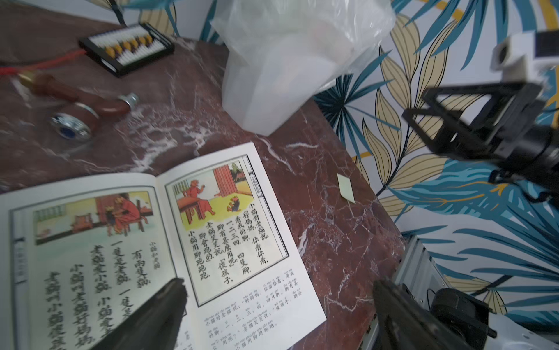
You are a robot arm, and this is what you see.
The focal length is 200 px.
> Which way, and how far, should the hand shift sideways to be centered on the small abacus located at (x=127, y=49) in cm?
26.8 centimetres left
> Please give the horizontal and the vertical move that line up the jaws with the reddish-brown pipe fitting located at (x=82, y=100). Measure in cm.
26.6 centimetres left, then 5.2 centimetres up
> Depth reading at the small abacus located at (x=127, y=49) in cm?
about 34.6 centimetres
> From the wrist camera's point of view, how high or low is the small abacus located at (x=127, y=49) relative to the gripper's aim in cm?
11.7 centimetres up
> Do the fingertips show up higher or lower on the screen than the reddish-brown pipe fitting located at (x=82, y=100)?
lower
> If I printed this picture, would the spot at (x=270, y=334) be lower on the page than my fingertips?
yes
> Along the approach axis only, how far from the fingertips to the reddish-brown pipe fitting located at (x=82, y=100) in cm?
about 21.5 centimetres
